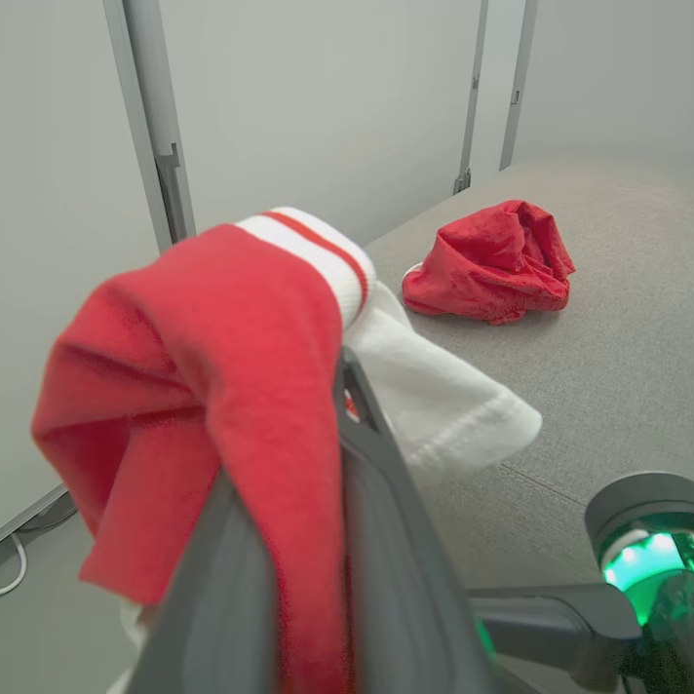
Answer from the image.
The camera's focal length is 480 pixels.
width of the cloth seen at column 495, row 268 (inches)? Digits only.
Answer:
4.4
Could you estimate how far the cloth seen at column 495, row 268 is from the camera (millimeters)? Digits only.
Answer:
463
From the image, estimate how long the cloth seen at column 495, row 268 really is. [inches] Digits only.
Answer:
6.5
